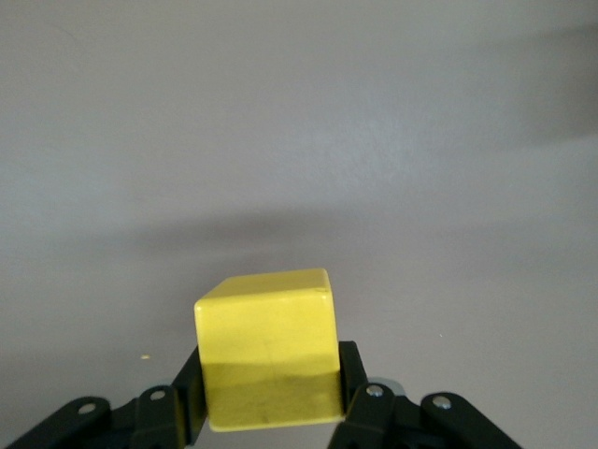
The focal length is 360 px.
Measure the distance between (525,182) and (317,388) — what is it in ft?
1.056

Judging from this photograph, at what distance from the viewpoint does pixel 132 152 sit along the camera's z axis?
0.358 meters

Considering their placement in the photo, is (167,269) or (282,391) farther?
(167,269)

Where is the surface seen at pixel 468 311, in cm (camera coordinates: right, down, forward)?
(17.0, 8.6, 36.6)

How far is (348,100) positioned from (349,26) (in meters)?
0.068

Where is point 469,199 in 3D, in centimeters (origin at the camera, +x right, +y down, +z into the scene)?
(16.5, -2.6, 35.3)

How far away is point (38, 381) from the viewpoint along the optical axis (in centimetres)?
38.8

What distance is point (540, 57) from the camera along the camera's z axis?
336mm

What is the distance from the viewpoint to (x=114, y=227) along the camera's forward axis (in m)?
0.367

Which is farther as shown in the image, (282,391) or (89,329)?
(89,329)

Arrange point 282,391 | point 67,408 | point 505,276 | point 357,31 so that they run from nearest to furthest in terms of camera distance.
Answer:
point 67,408
point 282,391
point 357,31
point 505,276

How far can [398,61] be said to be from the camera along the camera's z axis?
13.39 inches

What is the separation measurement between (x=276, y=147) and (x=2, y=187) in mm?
283

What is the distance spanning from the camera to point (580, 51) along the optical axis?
334mm

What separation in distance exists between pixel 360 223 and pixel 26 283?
13.91 inches

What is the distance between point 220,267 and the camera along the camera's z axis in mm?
368

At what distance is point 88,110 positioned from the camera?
1.162 ft

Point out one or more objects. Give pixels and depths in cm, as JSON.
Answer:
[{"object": "yellow block", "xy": [267, 344], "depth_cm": 13.0}]
